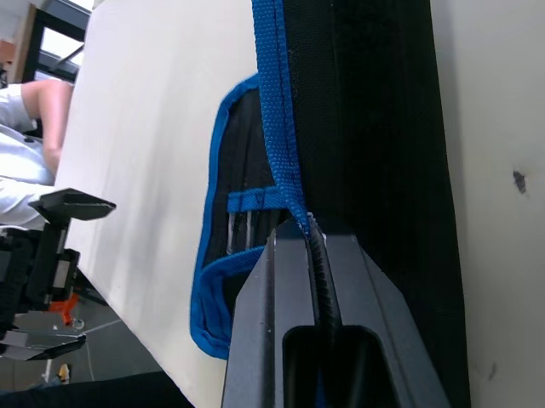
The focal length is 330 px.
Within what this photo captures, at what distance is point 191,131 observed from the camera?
0.870 ft

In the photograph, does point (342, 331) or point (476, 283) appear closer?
point (342, 331)

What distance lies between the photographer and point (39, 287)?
221 mm

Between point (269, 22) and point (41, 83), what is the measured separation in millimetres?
992

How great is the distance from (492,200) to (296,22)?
0.289ft

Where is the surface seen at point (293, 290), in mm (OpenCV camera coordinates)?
(4, 17, 65)

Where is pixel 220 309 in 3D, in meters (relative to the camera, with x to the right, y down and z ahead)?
(-0.024, 0.051, 0.157)

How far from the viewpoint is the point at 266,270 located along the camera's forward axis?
0.072 meters

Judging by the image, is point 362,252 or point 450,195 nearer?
point 362,252

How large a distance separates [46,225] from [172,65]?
17.8 centimetres

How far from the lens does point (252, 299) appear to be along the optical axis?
0.067 metres

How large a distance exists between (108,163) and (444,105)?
0.383m

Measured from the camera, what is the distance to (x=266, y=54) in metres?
0.108

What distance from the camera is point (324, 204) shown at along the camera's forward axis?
0.341 feet

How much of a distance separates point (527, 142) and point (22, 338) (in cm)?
28.5

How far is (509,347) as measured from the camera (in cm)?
10.1

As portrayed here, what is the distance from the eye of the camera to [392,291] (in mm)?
67

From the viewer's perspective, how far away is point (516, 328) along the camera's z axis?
101mm

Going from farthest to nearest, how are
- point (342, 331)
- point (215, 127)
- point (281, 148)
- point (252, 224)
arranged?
point (215, 127)
point (252, 224)
point (281, 148)
point (342, 331)

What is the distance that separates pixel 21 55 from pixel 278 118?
1310 mm

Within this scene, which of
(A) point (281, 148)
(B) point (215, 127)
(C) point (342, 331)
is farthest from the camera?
(B) point (215, 127)

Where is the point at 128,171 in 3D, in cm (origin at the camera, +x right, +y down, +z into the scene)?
(-15.3, -3.2, 35.3)
